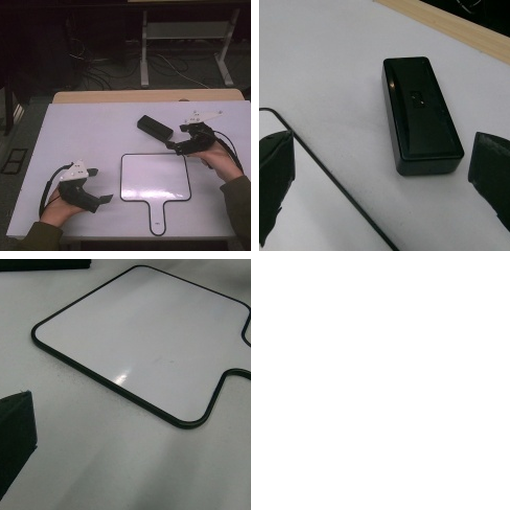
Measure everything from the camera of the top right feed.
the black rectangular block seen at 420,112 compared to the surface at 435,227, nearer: surface at 435,227
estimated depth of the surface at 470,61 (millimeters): 297
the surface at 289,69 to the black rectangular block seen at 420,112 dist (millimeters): 174
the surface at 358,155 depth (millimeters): 203
